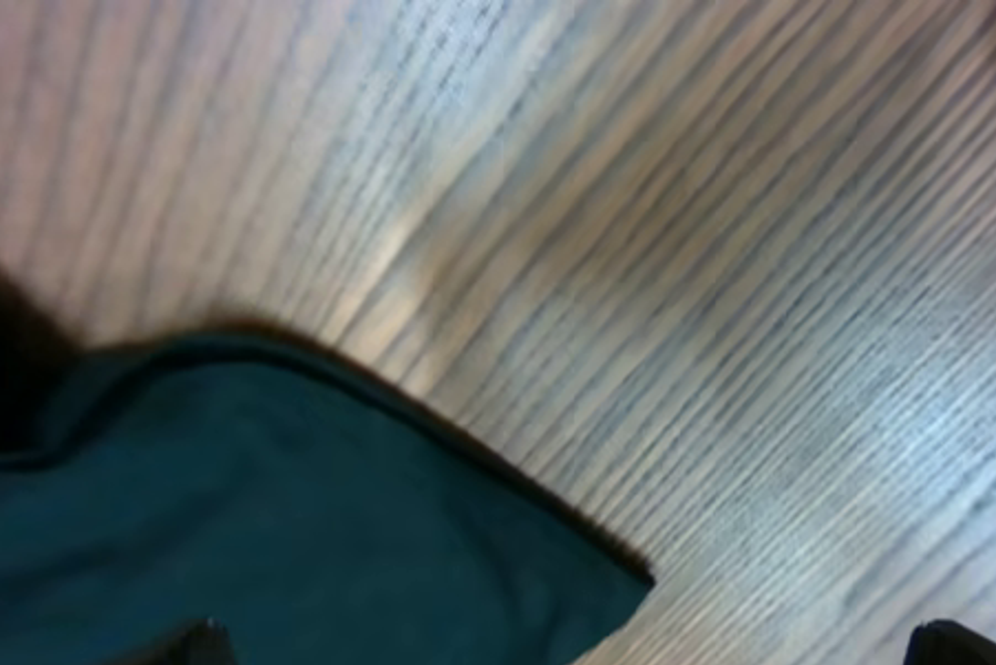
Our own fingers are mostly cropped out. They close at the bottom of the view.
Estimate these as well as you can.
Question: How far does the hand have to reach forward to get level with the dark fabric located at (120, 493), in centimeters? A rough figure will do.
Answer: 11 cm

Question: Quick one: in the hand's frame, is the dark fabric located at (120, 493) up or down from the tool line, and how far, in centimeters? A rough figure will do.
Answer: down 5 cm

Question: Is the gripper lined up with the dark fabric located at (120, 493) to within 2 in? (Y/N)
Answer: N

